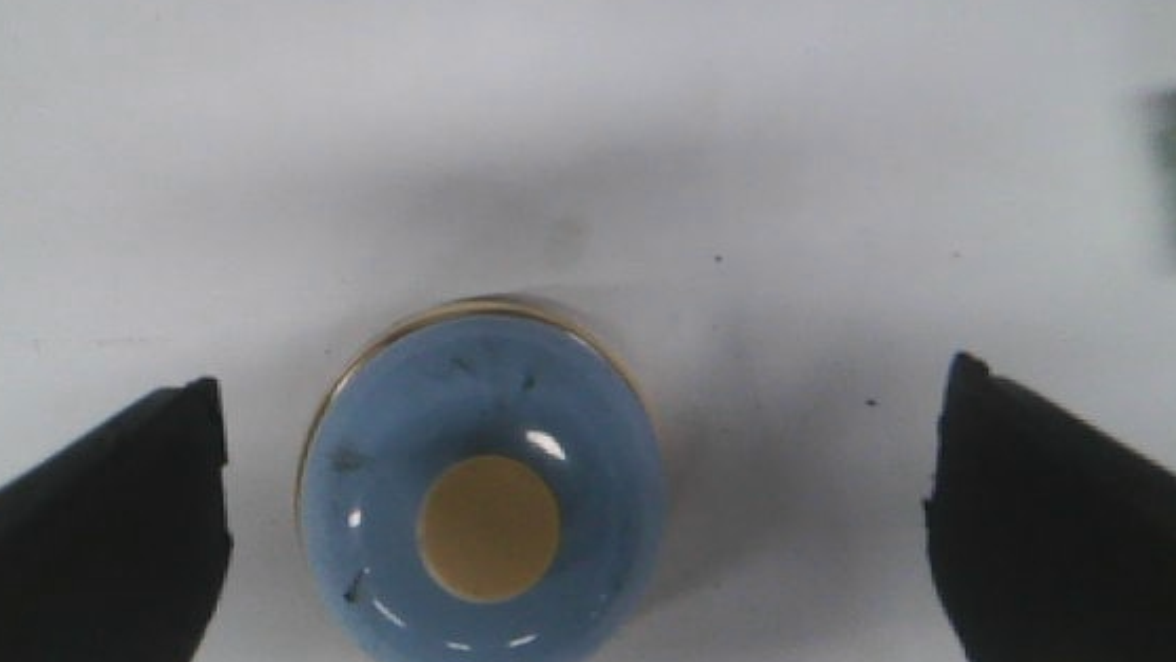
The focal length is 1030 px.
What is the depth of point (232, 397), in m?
0.186
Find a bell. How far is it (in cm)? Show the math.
Position in the image: (483, 528)
Edges: (304, 536), (658, 457)
Apparent size = √((658 - 304)² + (536 - 457)²) = 363 px
Real size ≈ 5.5 cm
Depth = focal length × real size / apparent size = 1030 × 5.5 / 363 = 15.6 cm
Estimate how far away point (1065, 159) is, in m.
0.209
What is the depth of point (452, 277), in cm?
19.3
